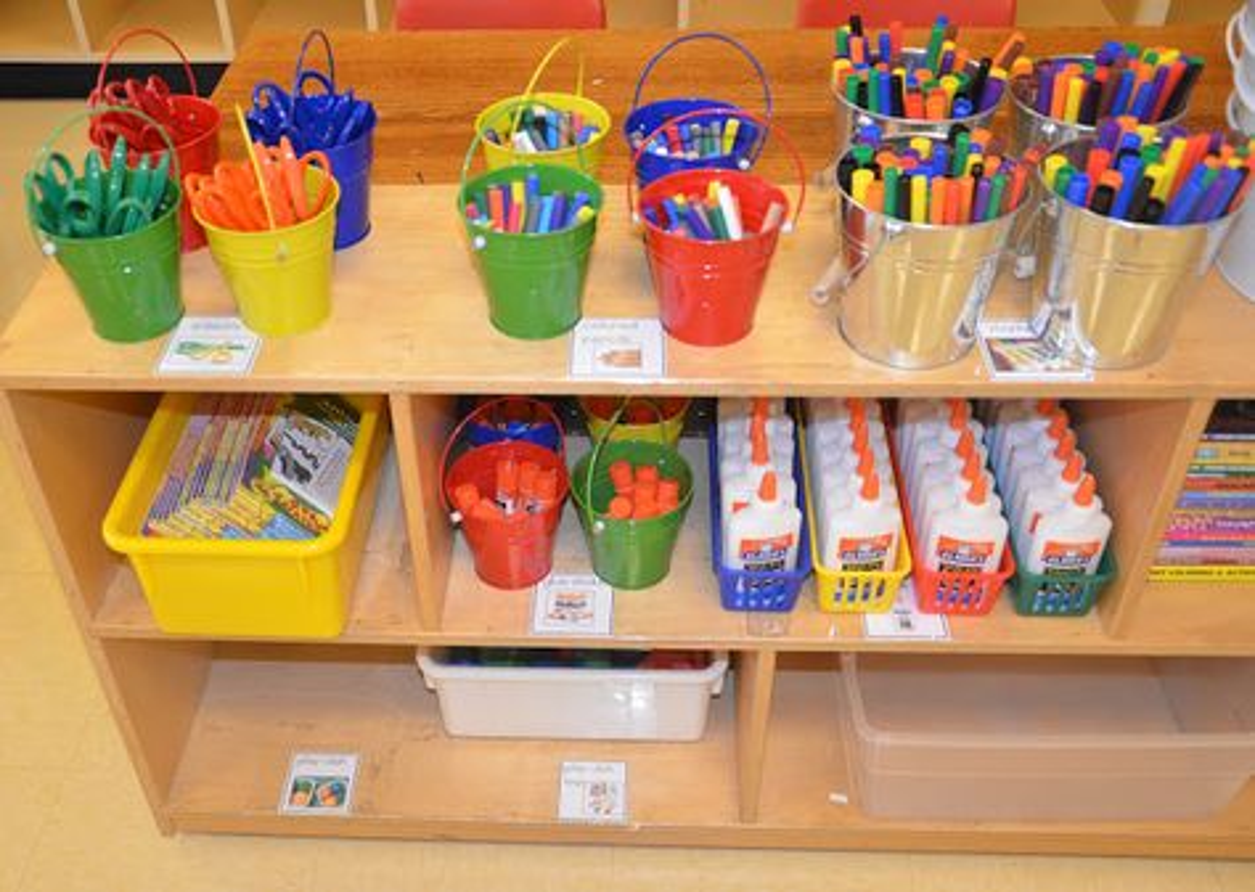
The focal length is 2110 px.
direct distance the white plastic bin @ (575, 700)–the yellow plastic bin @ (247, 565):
41 cm.
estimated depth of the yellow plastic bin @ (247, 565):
184 cm.
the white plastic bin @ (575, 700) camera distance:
209 cm.
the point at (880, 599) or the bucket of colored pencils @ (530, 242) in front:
The bucket of colored pencils @ (530, 242).
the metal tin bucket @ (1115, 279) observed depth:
163 cm.
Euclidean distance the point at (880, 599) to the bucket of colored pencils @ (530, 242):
50 cm.
